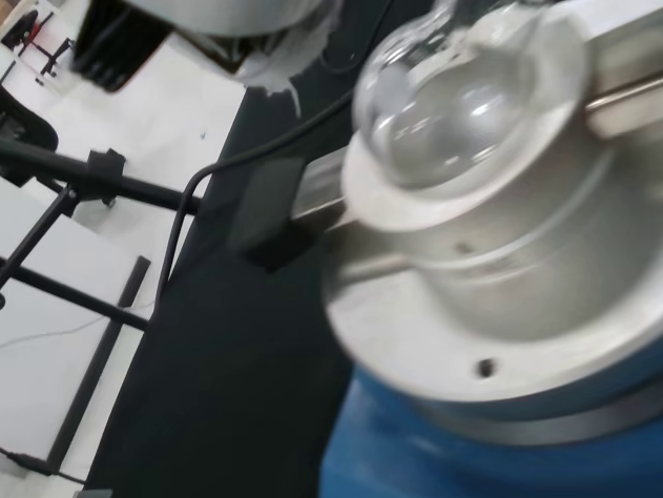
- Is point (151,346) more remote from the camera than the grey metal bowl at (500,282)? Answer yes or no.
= Yes.
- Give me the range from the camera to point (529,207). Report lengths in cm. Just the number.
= 15.3
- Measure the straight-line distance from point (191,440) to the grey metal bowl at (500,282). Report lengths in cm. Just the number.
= 28.2
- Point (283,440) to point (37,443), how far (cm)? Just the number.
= 217.7
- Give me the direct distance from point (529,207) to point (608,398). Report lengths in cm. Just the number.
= 4.8
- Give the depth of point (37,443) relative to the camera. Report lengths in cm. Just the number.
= 220.3
